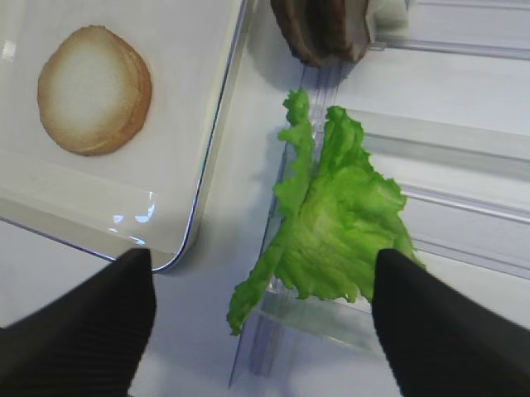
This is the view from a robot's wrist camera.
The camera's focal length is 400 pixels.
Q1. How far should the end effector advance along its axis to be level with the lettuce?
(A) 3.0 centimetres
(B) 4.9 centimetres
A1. (B) 4.9 centimetres

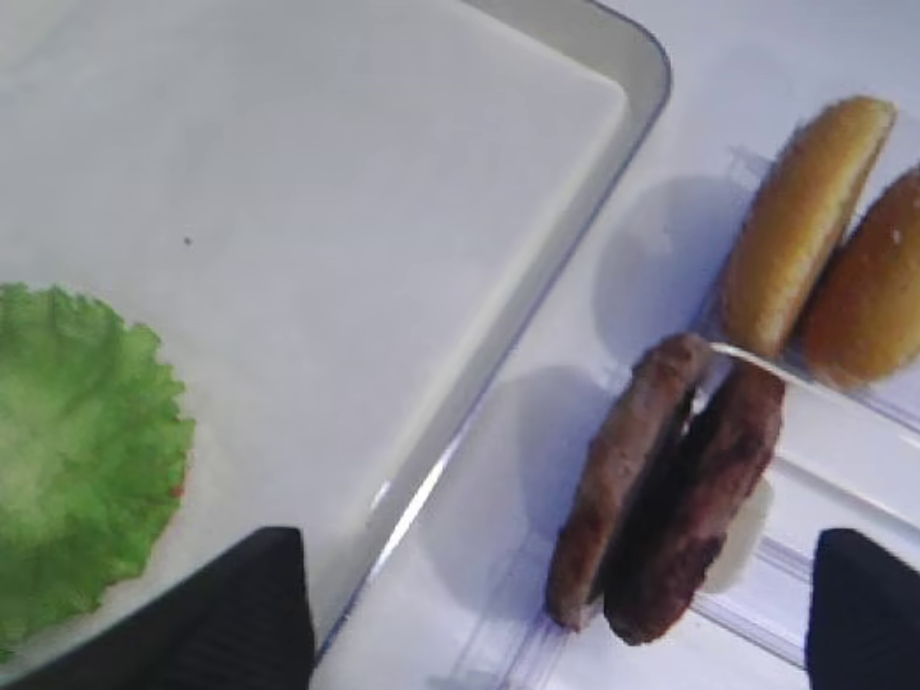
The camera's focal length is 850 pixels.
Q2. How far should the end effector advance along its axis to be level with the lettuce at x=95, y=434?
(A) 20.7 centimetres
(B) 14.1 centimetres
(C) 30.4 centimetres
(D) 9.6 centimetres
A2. (B) 14.1 centimetres

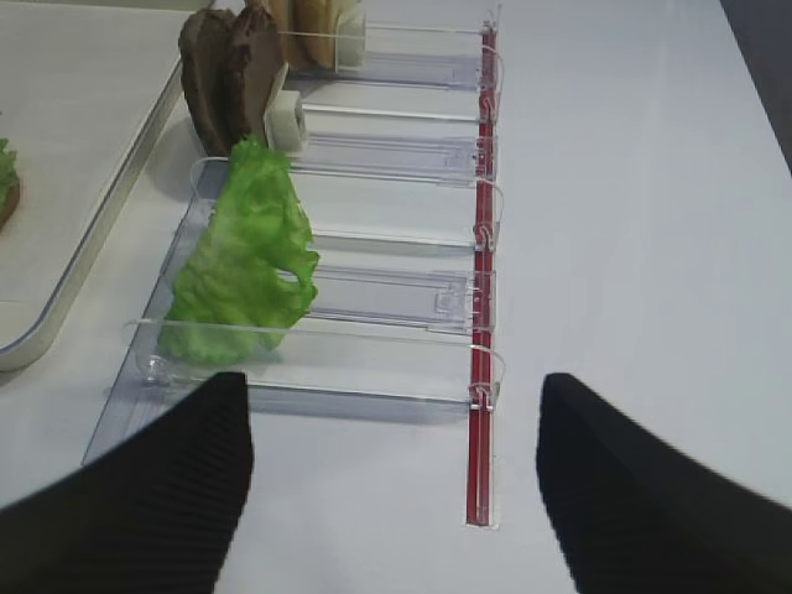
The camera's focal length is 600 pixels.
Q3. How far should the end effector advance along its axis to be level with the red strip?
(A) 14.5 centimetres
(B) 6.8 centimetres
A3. (A) 14.5 centimetres

